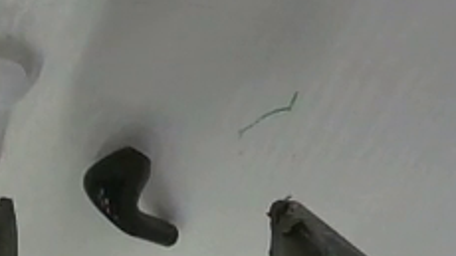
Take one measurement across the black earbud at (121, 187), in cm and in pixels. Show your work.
True span: about 2.2 cm
Opposite edges: (109, 156), (142, 239)
Apparent span = sqrt((142 - 109)^2 + (239 - 156)^2) = 89 px
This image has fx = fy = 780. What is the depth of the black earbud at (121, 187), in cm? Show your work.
Distance from the camera = focal length * true span / apparent span = 780 * 2.2 / 89 = 19.3 cm
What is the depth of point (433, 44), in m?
0.179
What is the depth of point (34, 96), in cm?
17.6
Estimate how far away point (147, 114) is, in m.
0.182
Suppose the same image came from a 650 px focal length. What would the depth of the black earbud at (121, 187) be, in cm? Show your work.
Distance from the camera = focal length * true span / apparent span = 650 * 2.2 / 89 = 16.1 cm
